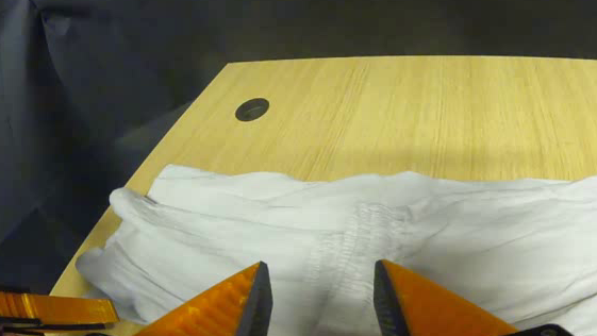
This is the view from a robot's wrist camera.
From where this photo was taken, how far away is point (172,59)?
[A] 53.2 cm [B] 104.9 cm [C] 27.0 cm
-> A
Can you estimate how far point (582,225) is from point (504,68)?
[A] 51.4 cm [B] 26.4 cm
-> B
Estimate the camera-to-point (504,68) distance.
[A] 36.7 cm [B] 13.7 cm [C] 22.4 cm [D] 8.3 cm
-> A
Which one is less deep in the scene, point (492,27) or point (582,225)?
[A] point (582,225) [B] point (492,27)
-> A
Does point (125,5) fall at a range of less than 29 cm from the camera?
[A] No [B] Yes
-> A
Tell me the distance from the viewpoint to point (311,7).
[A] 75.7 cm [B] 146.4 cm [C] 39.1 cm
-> C
